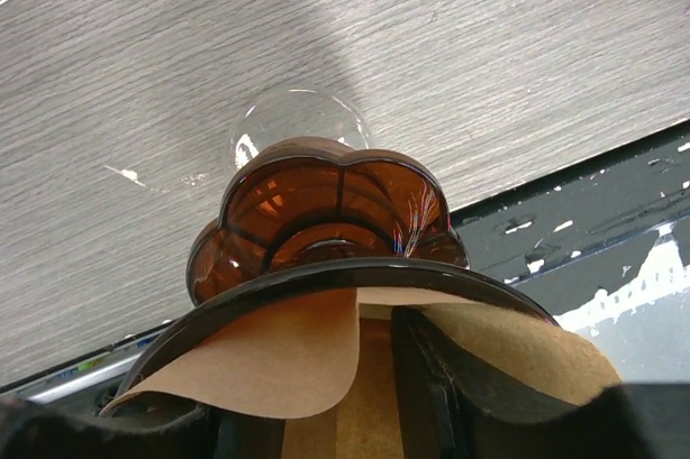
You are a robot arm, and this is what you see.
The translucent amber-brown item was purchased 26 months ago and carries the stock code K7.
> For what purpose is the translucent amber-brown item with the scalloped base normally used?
It is normally used for brewing pour-over coffee.
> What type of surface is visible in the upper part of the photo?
A grey wood-grain surface
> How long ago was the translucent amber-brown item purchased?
26 months ago
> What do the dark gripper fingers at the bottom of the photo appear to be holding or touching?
They appear to be at the brown paper filter.
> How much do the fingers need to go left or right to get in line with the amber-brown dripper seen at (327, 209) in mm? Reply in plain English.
About 5 millimetres left.
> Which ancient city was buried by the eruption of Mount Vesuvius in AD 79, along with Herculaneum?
Pompeii
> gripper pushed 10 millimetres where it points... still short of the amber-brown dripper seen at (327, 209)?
Yes
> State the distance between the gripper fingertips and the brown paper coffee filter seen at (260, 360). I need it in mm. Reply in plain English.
55 millimetres.
